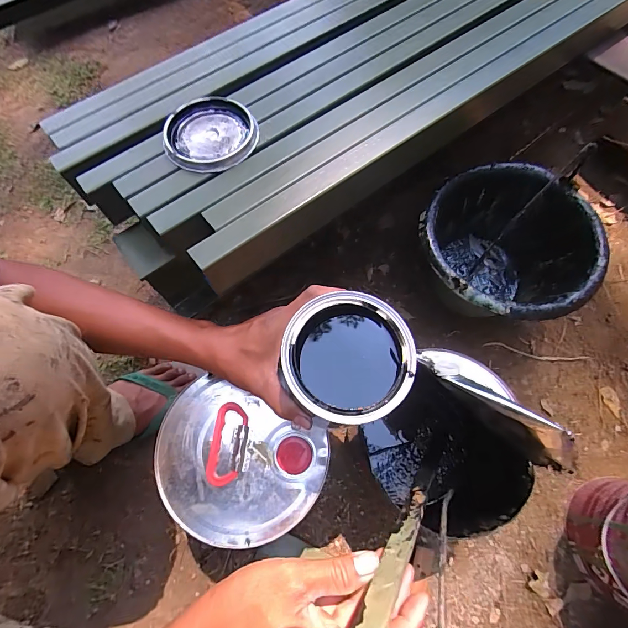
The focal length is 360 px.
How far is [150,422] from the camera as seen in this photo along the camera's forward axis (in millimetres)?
551

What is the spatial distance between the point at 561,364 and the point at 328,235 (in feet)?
1.550

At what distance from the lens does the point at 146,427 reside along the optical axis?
1.811 ft

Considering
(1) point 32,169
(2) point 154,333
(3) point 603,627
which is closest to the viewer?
(2) point 154,333

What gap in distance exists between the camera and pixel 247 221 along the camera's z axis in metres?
0.354

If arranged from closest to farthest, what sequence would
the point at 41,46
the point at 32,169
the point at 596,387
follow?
the point at 596,387 → the point at 32,169 → the point at 41,46

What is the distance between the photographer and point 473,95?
42.7 centimetres

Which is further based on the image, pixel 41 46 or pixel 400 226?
pixel 41 46

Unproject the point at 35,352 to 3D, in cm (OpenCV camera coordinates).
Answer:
(-16.3, 2.2, 21.0)

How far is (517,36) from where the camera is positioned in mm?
474

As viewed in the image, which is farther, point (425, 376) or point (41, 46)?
point (41, 46)

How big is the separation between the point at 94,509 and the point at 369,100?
71.2cm

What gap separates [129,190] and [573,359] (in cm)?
71.3

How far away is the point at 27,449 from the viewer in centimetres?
24.0

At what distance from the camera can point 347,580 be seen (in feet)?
0.856

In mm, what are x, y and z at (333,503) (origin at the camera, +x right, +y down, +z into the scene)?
(30, 286, 539)

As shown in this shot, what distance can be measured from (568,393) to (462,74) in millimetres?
512

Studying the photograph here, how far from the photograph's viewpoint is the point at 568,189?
54.2 cm

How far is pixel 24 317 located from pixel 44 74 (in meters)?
1.043

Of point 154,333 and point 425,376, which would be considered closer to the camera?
point 154,333

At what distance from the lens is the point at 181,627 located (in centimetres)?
24.6

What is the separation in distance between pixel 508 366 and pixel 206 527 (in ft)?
1.712

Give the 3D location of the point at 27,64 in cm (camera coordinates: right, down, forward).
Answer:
(-72.5, -63.1, 90.8)
